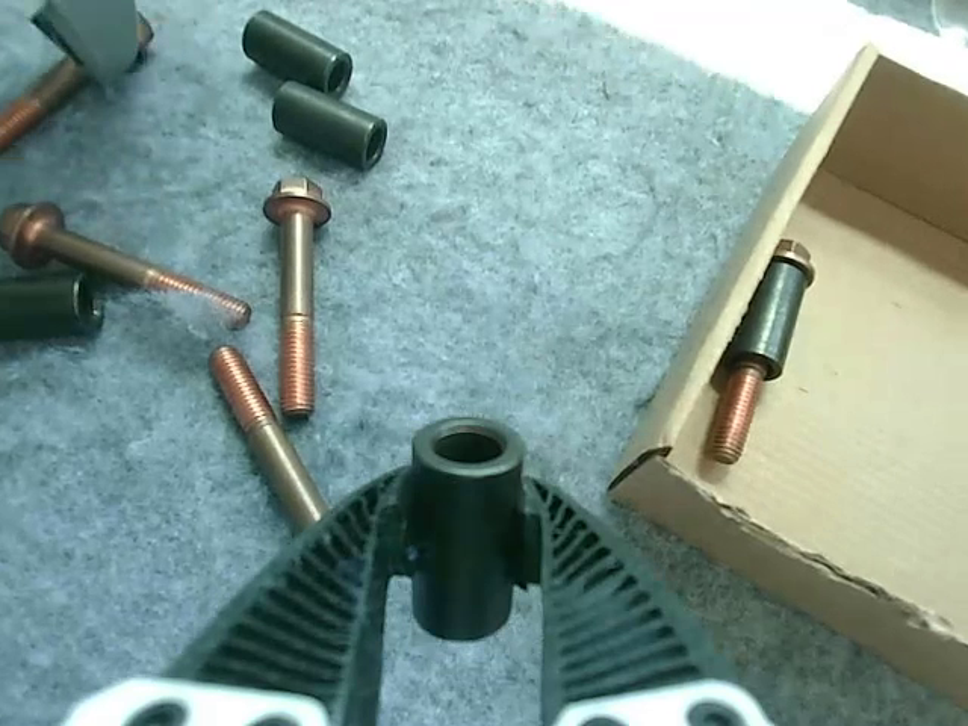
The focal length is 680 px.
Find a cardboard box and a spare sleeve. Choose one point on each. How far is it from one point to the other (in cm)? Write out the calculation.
Cardboard box: pixel (862, 471), depth ~ 20.9 cm
Spare sleeve: pixel (328, 124), depth ~ 22.3 cm
Gap in the image plane ~ 20.0 cm
Depth gap = 22.3 - 20.9 = 1.4 cm
Straight-line distance = sqrt(gap in the image plane**2 + depth gap**2) = sqrt(20.0**2 + 1.4**2) = 20.0 cm
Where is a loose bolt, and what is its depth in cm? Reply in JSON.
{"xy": [298, 295], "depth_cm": 20.4}
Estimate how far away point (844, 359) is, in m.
0.222
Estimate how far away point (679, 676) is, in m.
0.080
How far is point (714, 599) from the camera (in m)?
0.191
